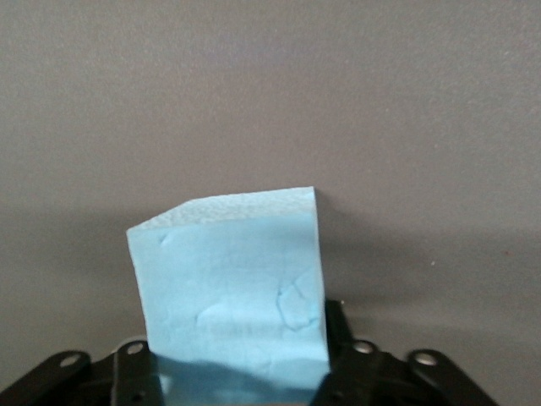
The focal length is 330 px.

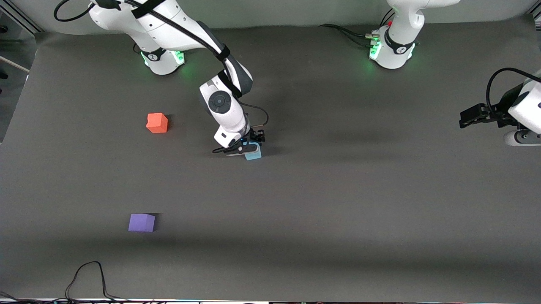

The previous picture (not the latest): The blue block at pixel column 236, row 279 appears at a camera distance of 10 cm.
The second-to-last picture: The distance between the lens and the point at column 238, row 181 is 15 cm.
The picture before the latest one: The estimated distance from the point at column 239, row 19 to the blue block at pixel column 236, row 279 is 11 cm.
